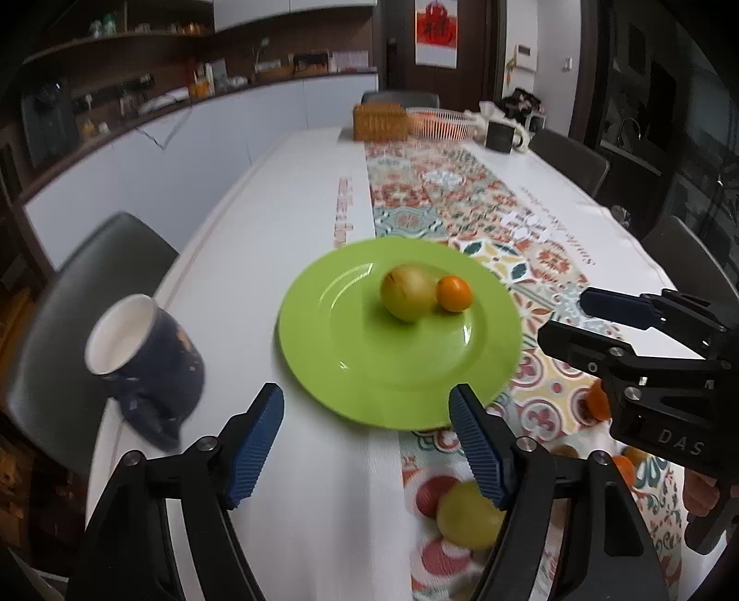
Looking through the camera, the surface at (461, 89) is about 1.645 meters away.
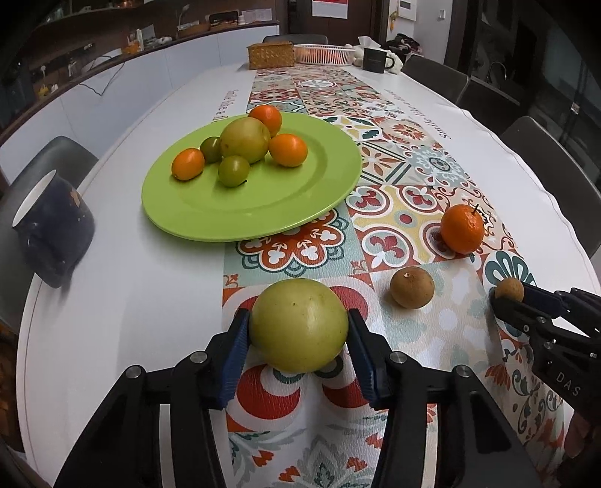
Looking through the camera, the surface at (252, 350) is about 0.125 meters away.
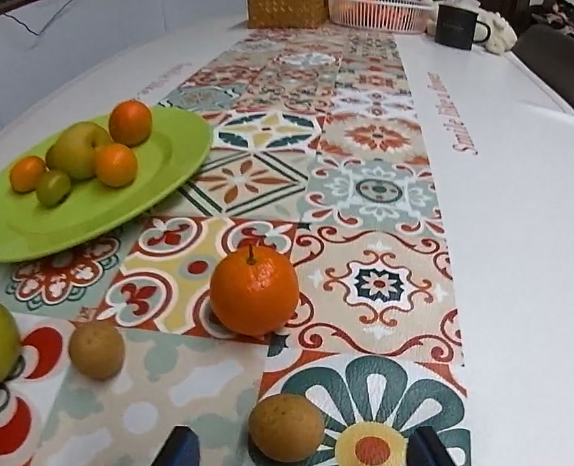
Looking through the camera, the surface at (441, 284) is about 0.202 meters away.
